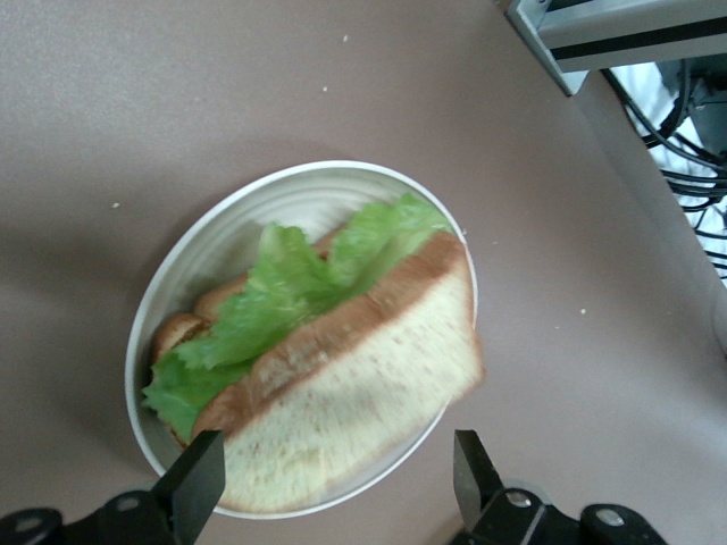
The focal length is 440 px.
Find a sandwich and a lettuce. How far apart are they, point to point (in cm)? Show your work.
Sandwich: pixel (336, 346), depth ≈ 18.0 cm
Lettuce: pixel (293, 286), depth ≈ 19.3 cm
Gap across the image ≈ 3.1 cm
Depth gap = 19.3 - 18.0 = 1.3 cm
Straight-line distance = √(gap across the image² + depth gap²) = √(3.1² + 1.3²) = 3.4 cm
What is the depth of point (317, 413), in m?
0.184
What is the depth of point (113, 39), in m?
0.172
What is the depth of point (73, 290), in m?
0.187
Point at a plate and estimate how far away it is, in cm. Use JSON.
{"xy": [314, 198], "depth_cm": 22.2}
